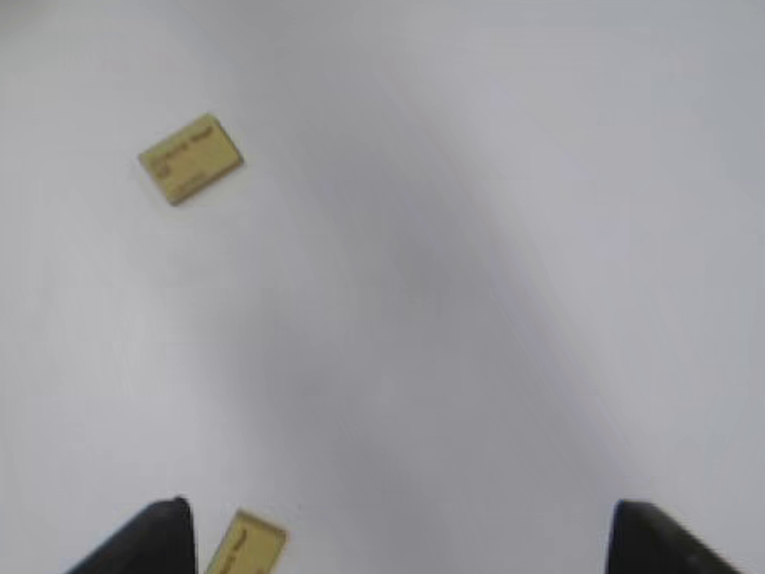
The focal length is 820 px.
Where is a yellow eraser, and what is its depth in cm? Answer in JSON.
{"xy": [200, 154], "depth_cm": 30.3}
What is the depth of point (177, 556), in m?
0.109
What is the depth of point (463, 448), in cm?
32.0
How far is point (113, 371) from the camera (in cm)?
30.3
